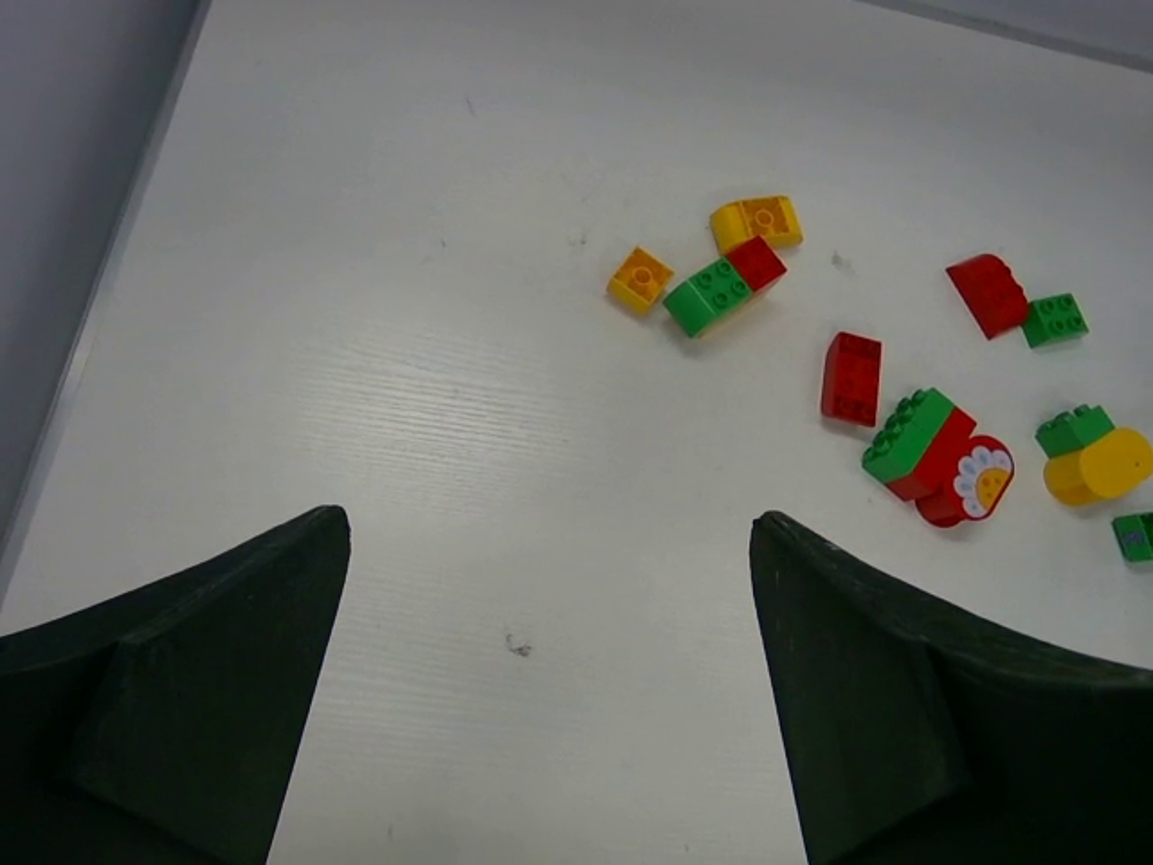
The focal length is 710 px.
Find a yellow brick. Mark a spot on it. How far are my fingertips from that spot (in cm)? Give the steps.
Where the fingertips would meet: pixel (543, 523), depth: about 14.9 cm
Yellow brick: pixel (638, 283), depth: about 46.1 cm
Ahead = object depth - fingertip depth = 46.1 - 14.9 = 31.2 cm
Right of the fingertips: about 5.1 cm
Down from the fingertips: about -12.2 cm
Distance = sqrt(ahead^2 + right^2 + down^2) = sqrt(31.2^2 + 5.1^2 + (-12.2)^2) = 33.9 cm
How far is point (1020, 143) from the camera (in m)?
0.570
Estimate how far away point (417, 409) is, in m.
0.438
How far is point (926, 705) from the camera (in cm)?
7.5
